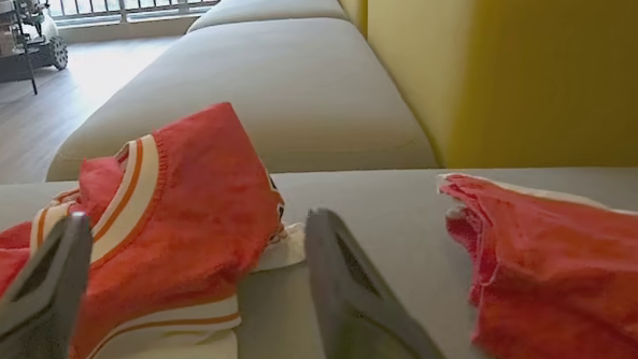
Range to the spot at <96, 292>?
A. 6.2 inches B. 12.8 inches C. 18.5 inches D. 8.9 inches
D
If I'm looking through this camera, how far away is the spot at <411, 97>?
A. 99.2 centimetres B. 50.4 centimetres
A
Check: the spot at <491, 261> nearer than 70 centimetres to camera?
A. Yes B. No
A
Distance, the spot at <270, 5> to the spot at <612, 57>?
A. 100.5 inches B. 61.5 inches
B
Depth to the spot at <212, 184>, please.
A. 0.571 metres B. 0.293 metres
B
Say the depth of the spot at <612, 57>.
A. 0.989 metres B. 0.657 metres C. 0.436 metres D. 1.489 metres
B
